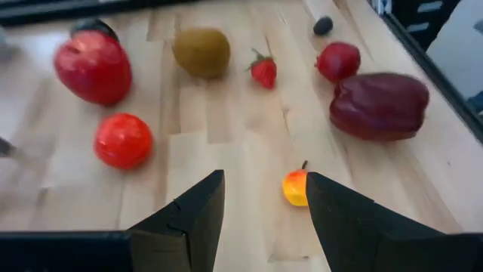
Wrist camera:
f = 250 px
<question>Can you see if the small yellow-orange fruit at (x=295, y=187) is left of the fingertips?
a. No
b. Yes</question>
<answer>a</answer>
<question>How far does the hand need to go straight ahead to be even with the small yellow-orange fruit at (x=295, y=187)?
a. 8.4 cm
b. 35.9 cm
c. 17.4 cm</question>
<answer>a</answer>
